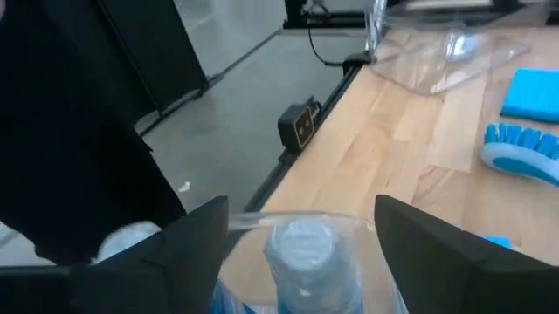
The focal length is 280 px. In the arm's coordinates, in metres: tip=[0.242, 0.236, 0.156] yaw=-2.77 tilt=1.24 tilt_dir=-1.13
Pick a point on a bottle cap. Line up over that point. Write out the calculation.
Bottle cap: at (298, 242)
Where the gripper would land: (305, 211)
Offset right in the picture ≈ -0.004 m
Offset up in the picture ≈ -0.013 m
Picture right, in the arm's axes = (cos(yaw), sin(yaw)) = (cos(-2.77), sin(-2.77)) = (-0.932, -0.363)
Picture up, in the arm's axes = (-sin(yaw), cos(yaw)) = (0.363, -0.932)
Move = offset right × picture right + offset up × picture up = -0.004 × (-0.932, -0.363) + (-0.013) × (0.363, -0.932) = (-0.001, 0.014) m
Goal = tip + move = (0.242, 0.236) + (-0.001, 0.014) = (0.241, 0.250) m
Length of the move = √((-0.001)² + 0.014²) = 0.014 m
Lined up already (within 0.02 m)? 0.014 < 0.02, so yes
